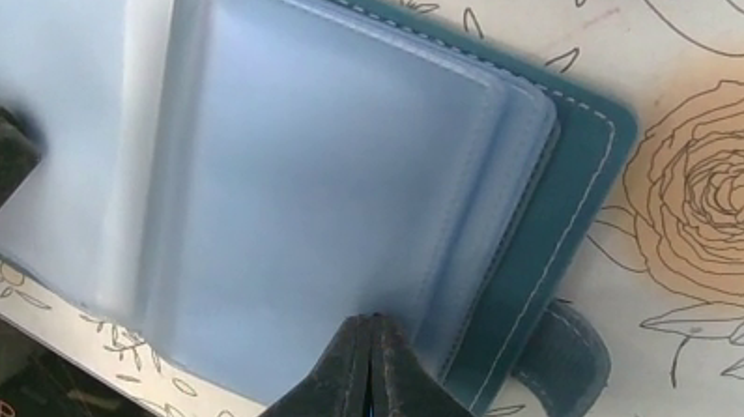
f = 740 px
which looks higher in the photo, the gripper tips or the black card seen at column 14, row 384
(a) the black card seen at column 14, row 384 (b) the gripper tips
b
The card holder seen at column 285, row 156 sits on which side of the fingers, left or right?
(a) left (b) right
a
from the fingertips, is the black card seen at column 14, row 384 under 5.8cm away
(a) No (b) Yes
a
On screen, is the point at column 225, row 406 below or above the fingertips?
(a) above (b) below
b
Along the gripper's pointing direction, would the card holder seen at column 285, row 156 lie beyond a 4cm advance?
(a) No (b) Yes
a
